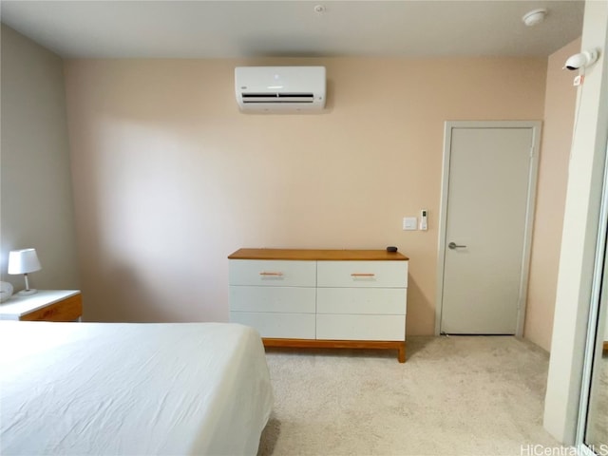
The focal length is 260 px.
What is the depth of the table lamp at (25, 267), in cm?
198.3
